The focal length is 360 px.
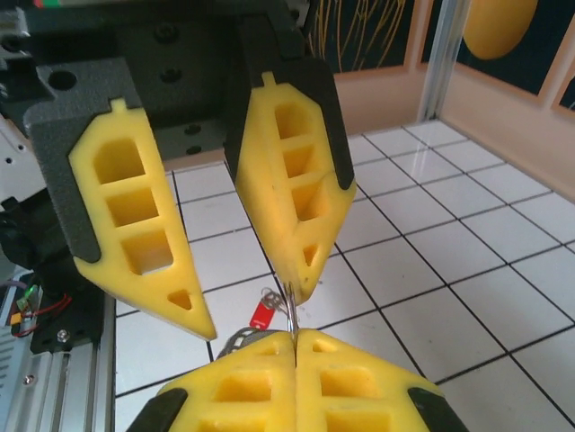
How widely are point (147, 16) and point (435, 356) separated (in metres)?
0.398

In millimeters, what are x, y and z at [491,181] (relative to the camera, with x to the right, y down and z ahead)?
(363, -68, 625)

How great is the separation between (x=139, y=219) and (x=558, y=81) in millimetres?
738

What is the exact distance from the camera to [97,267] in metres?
0.085

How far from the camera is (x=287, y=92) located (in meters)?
0.104

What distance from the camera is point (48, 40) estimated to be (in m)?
0.088

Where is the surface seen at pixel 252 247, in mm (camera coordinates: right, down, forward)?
(-49, 40, 508)

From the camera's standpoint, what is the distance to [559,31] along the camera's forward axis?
0.573m

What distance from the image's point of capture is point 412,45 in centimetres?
76.8

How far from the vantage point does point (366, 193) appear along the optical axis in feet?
1.984

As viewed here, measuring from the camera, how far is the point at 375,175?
0.648 meters

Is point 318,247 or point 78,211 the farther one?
point 318,247

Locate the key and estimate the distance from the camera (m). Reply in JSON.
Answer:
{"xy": [262, 314], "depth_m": 0.420}

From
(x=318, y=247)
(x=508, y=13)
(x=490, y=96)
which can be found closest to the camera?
(x=318, y=247)

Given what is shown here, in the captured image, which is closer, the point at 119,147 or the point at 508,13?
the point at 119,147

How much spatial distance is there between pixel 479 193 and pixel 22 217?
640 millimetres

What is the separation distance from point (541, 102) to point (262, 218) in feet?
2.346

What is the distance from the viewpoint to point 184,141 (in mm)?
140
